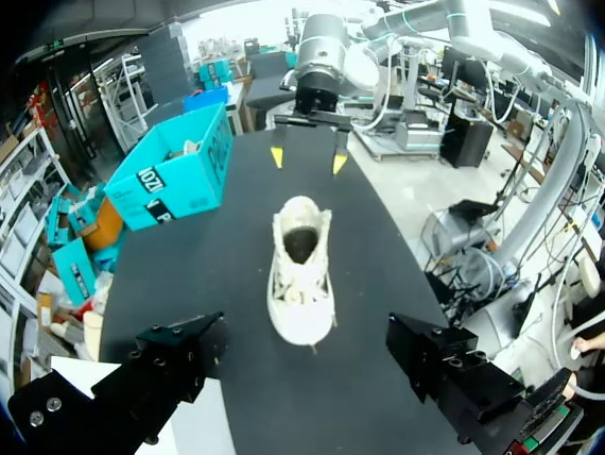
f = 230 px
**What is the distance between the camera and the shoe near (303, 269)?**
The shoe near (303, 269) is at a depth of 29.1 centimeters.

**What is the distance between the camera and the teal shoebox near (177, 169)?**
The teal shoebox near (177, 169) is at a depth of 41.3 centimeters.

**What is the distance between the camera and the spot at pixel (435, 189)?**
The spot at pixel (435, 189) is at a depth of 161.9 centimeters.

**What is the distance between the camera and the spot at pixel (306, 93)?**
The spot at pixel (306, 93) is at a depth of 31.4 centimeters.

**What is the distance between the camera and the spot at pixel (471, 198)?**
The spot at pixel (471, 198) is at a depth of 154.2 centimeters.

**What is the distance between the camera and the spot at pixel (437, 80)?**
The spot at pixel (437, 80) is at a depth of 166.1 centimeters.

